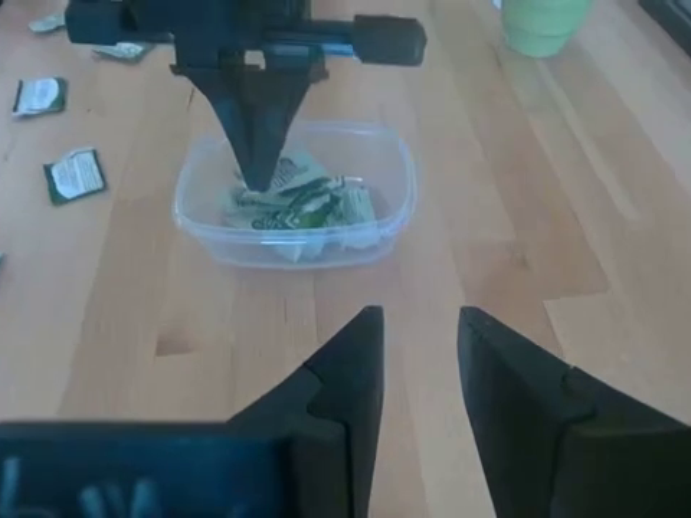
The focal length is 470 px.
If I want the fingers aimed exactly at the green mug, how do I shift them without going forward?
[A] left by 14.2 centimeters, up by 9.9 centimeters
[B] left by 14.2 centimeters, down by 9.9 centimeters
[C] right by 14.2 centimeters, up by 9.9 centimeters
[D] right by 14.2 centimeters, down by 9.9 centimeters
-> C
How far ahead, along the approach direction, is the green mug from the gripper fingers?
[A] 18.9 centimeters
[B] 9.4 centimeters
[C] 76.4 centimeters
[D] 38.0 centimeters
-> D
